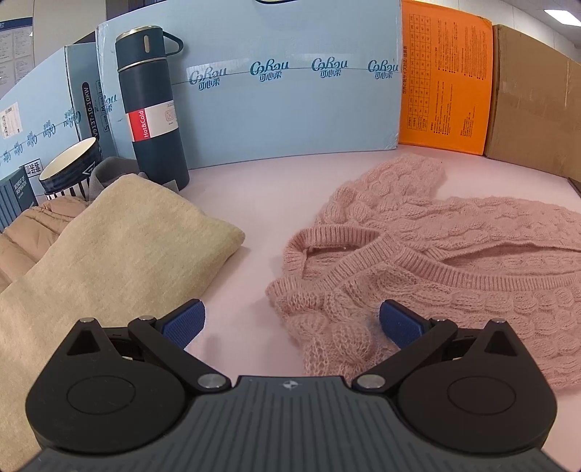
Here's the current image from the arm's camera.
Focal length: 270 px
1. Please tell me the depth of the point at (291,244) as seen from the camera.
about 0.207 m
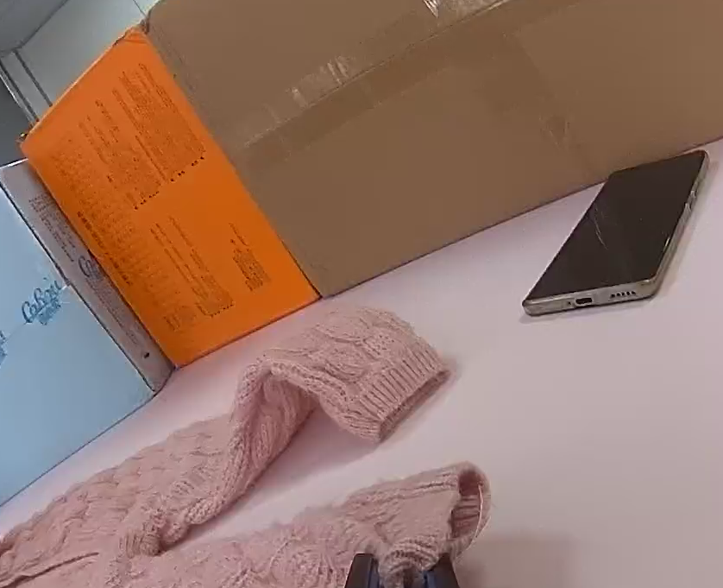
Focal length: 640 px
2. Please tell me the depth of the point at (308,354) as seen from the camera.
about 0.309 m
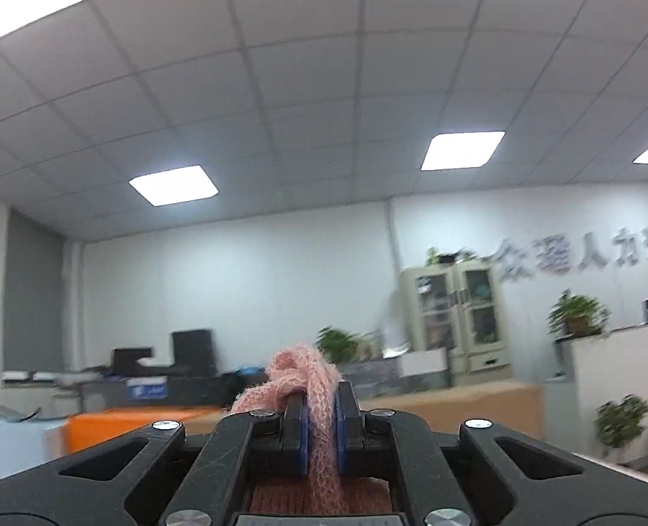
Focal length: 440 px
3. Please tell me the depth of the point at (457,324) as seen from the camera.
about 3.758 m
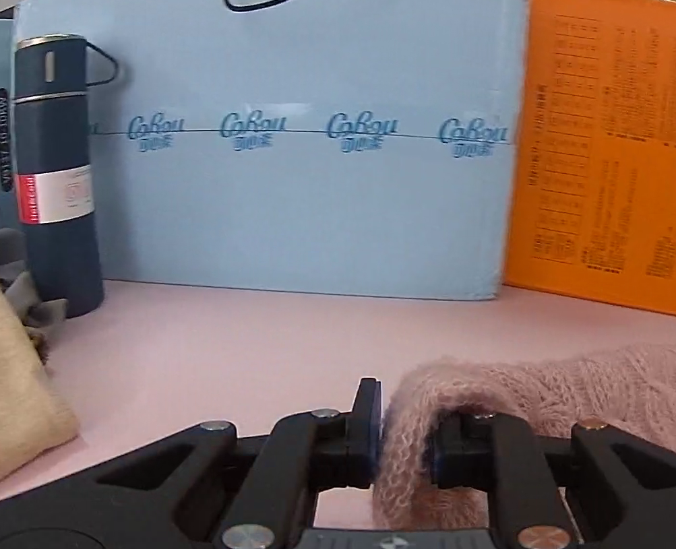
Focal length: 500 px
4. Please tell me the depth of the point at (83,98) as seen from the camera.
about 0.348 m
